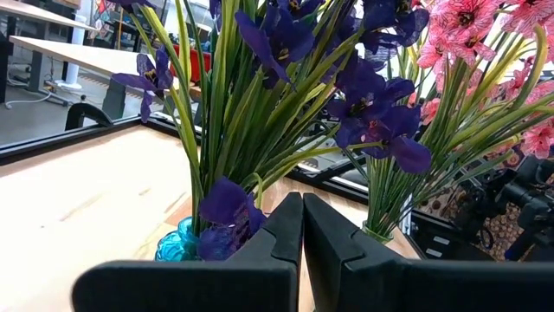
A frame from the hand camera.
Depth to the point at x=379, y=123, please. 15 centimetres.
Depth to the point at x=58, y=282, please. 26 centimetres.
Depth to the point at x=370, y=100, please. 15 centimetres.
